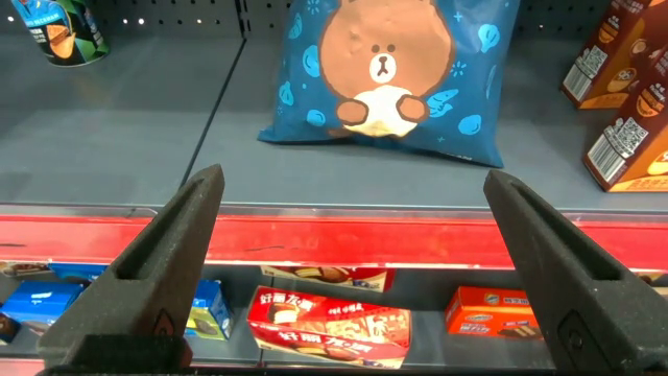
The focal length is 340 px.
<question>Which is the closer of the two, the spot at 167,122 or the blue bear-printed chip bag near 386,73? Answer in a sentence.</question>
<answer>I'd say the blue bear-printed chip bag near 386,73.</answer>
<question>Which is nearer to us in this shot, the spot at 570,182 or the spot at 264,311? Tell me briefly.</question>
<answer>The spot at 570,182, it seems.</answer>
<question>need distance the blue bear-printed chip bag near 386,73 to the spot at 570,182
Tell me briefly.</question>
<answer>Close to 19.3 centimetres.</answer>
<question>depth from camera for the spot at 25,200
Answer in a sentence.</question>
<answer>It's roughly 27.4 centimetres from the lens.</answer>
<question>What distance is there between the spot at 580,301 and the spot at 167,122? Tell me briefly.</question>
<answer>Straight line: 35.5 centimetres.</answer>
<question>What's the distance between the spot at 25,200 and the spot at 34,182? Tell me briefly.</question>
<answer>Somewhere around 2.0 centimetres.</answer>
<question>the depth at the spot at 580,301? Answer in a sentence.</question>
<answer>The depth is 7.4 centimetres.</answer>
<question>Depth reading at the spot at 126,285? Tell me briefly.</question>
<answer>Around 7.3 centimetres.</answer>
